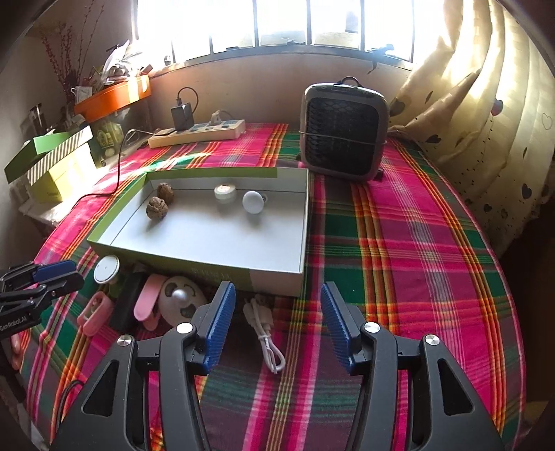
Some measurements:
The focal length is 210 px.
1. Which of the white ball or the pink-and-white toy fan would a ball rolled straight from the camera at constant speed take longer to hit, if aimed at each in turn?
the white ball
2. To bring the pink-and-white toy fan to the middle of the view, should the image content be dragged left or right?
right
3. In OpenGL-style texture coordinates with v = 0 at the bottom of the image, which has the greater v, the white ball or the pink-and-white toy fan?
the white ball
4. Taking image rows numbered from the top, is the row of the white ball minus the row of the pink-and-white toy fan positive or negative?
negative
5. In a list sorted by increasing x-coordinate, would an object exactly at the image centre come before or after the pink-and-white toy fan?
after
